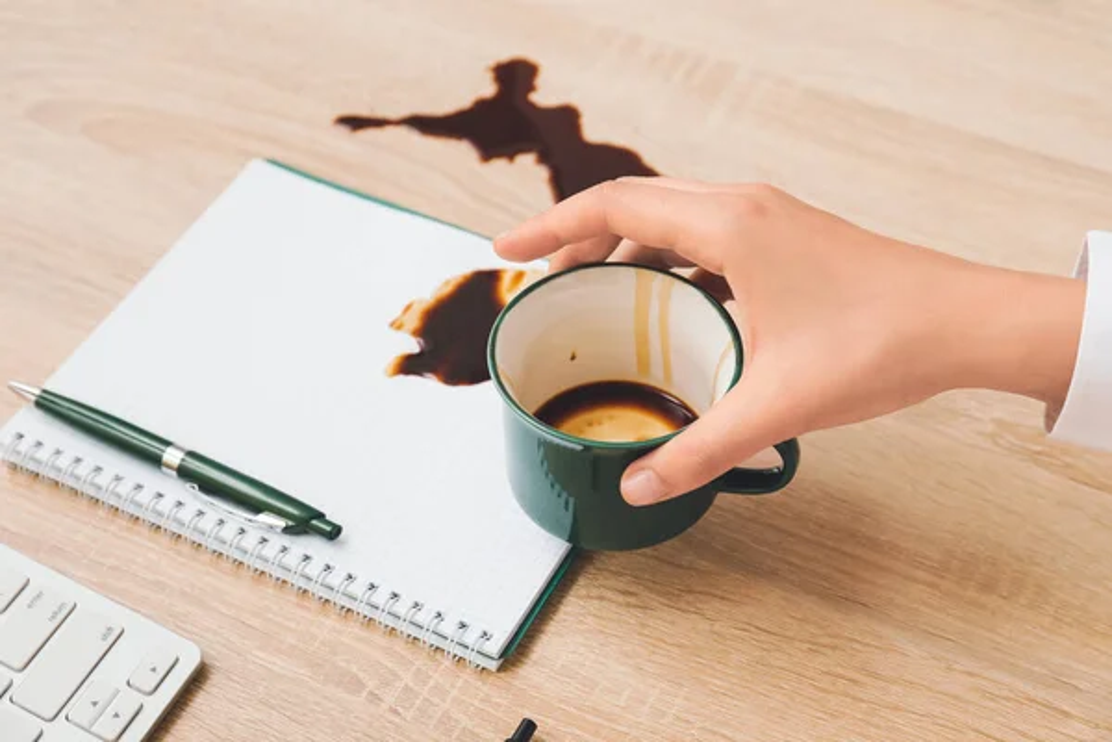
Give me a length estimate for the pen clip.
I'd guess 3.8 centimetres.
how long is the green pen actually, not in the image
Best guess, 13.1 centimetres.
How wide should I open the fingers to get around the keyboard key at x=65, y=665?
Probably around 1.7 centimetres.
how long is the keyboard key at x=65, y=665
Best guess, 4.1 centimetres.
is the green enamel mug thinner than 6 centimetres across
Answer yes or no.
No
